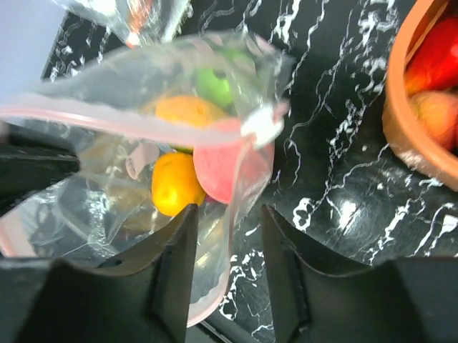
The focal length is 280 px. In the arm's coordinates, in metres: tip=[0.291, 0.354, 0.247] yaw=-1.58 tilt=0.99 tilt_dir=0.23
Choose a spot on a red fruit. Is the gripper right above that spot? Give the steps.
Red fruit: at (433, 68)
Spot straight below the gripper: (292, 202)
Offset right in the picture ≈ 0.144 m
Offset up in the picture ≈ 0.126 m
Picture right, in the arm's axes = (cos(yaw), sin(yaw)) = (cos(-1.58), sin(-1.58)) = (-0.009, -1.000)
Picture up, in the arm's axes = (-sin(yaw), cos(yaw)) = (1.000, -0.009)
Move = offset right · picture right + offset up · picture up = 0.144 · (-0.009, -1.000) + 0.126 · (1.000, -0.009) = (0.125, -0.145) m
Target = tip + move = (0.291, 0.354) + (0.125, -0.145) = (0.416, 0.209) m
Length of the move = √(0.125² + (-0.145)²) = 0.191 m
Lined up (within 0.02 m)? 0.191 ≥ 0.02, so no
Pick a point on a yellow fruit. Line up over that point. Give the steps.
Yellow fruit: at (175, 187)
Spot straight below the gripper: (292, 202)
Offset right in the picture ≈ -0.096 m
Offset up in the picture ≈ 0.017 m
Picture right, in the arm's axes = (cos(yaw), sin(yaw)) = (cos(-1.58), sin(-1.58)) = (-0.009, -1.000)
Picture up, in the arm's axes = (-sin(yaw), cos(yaw)) = (1.000, -0.009)
Move = offset right · picture right + offset up · picture up = -0.096 · (-0.009, -1.000) + 0.017 · (1.000, -0.009) = (0.018, 0.096) m
Target = tip + move = (0.291, 0.354) + (0.018, 0.096) = (0.309, 0.450) m
Length of the move = √(0.018² + 0.096²) = 0.098 m
Lined up before moving (within 0.02 m)? 0.098 ≥ 0.02, so no
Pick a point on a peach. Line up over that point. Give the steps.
Peach: at (434, 107)
Spot straight below the gripper: (292, 202)
Offset right in the picture ≈ 0.138 m
Offset up in the picture ≈ 0.084 m
Picture right, in the arm's axes = (cos(yaw), sin(yaw)) = (cos(-1.58), sin(-1.58)) = (-0.009, -1.000)
Picture up, in the arm's axes = (-sin(yaw), cos(yaw)) = (1.000, -0.009)
Move = offset right · picture right + offset up · picture up = 0.138 · (-0.009, -1.000) + 0.084 · (1.000, -0.009) = (0.083, -0.139) m
Target = tip + move = (0.291, 0.354) + (0.083, -0.139) = (0.374, 0.215) m
Length of the move = √(0.083² + (-0.139)²) = 0.162 m
Lined up before moving (within 0.02 m)? 0.162 ≥ 0.02, so no
